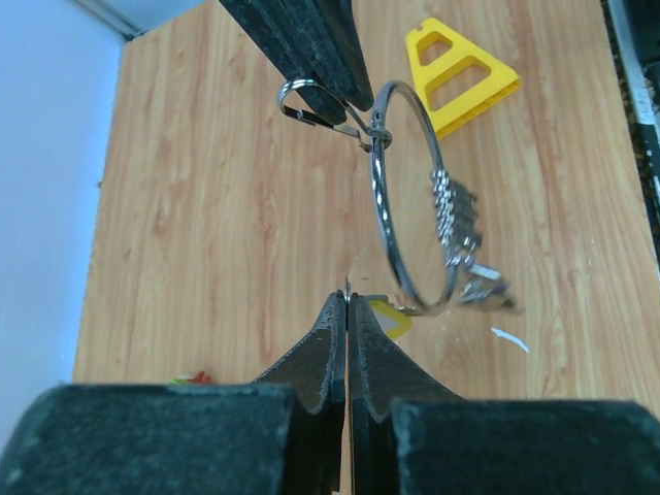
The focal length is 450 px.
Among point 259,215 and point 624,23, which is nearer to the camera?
point 624,23

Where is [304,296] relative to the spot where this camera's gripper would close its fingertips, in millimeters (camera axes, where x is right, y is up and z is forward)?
(-32, -32, 318)

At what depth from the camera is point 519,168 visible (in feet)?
1.259

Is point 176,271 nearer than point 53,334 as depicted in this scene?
Yes

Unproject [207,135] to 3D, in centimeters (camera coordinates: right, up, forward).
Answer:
(-16.6, 15.3, 61.9)

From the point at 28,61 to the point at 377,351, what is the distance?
2.645ft

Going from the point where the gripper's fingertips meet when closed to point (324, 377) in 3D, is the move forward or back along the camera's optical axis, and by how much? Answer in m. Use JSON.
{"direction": "back", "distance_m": 0.068}

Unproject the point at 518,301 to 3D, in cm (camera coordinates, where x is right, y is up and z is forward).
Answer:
(15.4, -4.4, 35.6)

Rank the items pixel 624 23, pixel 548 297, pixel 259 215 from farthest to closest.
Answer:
pixel 259 215
pixel 624 23
pixel 548 297

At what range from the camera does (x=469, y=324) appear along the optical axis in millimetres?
372

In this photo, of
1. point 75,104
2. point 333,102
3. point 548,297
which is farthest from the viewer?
point 75,104

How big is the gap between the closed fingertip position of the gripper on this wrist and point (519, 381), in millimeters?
254

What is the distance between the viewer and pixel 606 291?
12.78 inches

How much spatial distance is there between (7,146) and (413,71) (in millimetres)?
569

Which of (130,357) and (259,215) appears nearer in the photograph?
(259,215)

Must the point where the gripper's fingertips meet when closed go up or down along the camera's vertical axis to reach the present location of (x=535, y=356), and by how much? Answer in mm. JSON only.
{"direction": "down", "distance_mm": 66}

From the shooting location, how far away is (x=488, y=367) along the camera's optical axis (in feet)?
1.166

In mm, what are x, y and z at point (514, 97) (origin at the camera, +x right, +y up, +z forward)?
(170, 138, 403)

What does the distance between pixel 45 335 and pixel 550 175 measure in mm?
673

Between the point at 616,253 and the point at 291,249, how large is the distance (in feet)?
1.011

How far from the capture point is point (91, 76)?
0.770 meters

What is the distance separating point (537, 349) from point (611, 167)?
15.7 centimetres

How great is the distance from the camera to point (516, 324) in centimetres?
35.2

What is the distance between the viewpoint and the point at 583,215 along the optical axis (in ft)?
1.137

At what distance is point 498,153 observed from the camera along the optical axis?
396 mm

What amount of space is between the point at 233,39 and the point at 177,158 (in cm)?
18.8

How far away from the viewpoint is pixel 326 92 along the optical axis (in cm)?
10.4
